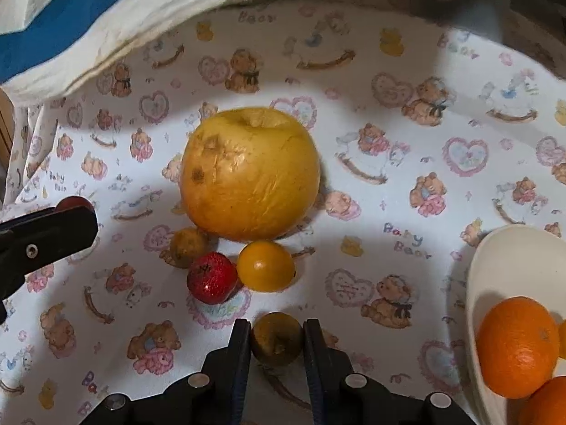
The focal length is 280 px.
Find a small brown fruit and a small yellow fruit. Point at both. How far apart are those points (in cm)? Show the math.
Small brown fruit: pixel (187, 246), depth ≈ 15.7 cm
Small yellow fruit: pixel (265, 265), depth ≈ 14.1 cm
Offset in the image plane ≈ 4.7 cm
Depth offset = 15.7 − 14.1 = 1.6 cm
Straight-line distance = √(offset in the image plane² + depth offset²) = √(4.7² + 1.6²) = 5.0 cm
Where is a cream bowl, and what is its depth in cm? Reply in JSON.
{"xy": [504, 252], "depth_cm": 14.4}
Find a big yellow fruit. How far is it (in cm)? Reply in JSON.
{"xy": [249, 174], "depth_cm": 13.4}
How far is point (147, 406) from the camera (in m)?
0.069
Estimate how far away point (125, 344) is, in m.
0.133
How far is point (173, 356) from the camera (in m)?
0.130
